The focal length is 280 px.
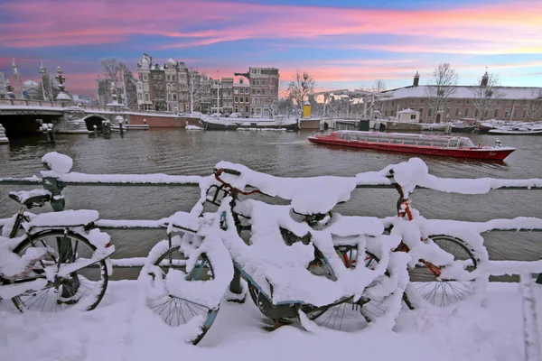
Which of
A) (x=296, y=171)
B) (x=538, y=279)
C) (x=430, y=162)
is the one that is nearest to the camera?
(x=538, y=279)

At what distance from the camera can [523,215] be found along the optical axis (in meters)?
9.96

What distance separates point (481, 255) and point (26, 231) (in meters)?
4.11

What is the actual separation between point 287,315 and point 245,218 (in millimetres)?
889

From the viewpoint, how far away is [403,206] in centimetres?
257

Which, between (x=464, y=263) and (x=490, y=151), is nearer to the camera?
(x=464, y=263)

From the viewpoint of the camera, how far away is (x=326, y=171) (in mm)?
17969

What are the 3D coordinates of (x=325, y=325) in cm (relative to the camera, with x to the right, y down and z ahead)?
(50, 132, 252)

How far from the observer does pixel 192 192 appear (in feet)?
39.0

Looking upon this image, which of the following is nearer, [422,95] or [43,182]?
[43,182]

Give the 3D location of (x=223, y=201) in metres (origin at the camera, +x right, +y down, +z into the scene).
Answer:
(-0.40, 0.18, 2.35)

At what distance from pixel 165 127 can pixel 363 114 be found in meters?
38.0

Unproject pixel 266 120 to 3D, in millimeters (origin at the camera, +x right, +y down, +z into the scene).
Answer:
(-965, -11672, 53750)

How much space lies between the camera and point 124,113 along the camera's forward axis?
1724 inches

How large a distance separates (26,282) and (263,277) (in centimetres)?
210

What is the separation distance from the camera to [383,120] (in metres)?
55.2

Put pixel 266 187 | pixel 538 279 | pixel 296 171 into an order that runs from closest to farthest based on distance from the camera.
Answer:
pixel 266 187 → pixel 538 279 → pixel 296 171

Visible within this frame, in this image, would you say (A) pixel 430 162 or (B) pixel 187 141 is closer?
(A) pixel 430 162

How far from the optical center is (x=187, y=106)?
6656 cm

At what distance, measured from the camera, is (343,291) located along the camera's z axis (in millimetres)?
2250

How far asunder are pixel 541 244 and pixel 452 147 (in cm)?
1818

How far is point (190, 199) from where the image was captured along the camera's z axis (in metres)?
11.1

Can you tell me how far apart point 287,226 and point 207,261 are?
2.34ft
